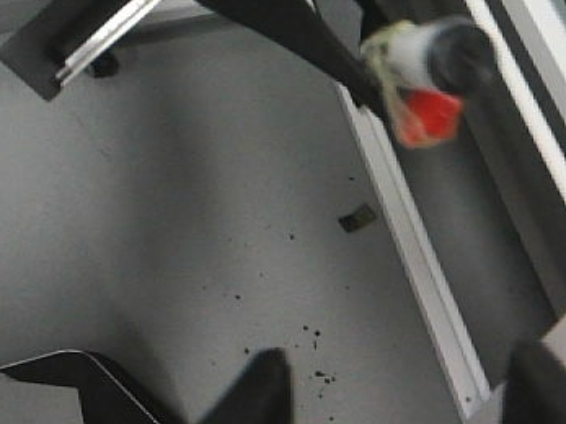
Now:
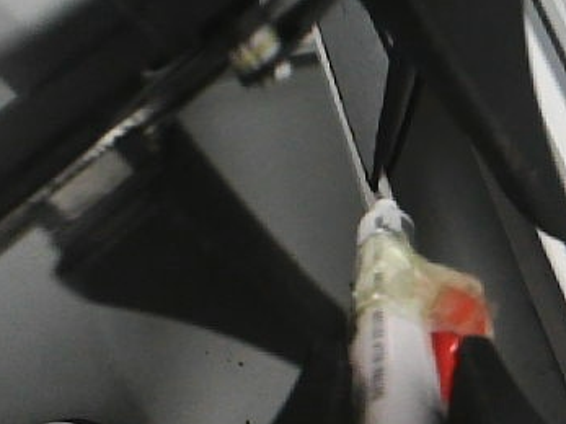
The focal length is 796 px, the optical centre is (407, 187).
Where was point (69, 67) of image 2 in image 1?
moved
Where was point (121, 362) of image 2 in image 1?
[120, 299]
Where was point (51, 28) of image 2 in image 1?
moved
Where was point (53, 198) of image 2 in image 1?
moved
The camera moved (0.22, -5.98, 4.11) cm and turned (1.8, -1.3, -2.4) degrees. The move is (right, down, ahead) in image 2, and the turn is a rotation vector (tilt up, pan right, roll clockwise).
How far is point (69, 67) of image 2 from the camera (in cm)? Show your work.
Same point in image 1: it moved, so can't triangulate
Depth ≈ 12.2 cm
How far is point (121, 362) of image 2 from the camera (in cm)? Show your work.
Same point in image 1: (120, 299)
Lens distortion: small
Corrected for the turn = (120, 299) rotated by (-1.8, 1.3, 2.4) degrees = (134, 312)
Parallax in y = 312 - 362 = -50 px
Pixels from centre = 312 - 187 = 125 px
Depth = (focal length * move down - pixels from centre * move ahead) / parallax = (796 * (-5.98) - 125 * 4.11) / (-50) = (-4760.08 - 513.75) / (-50) = -5273.83 / (-50) = 105.5 cm
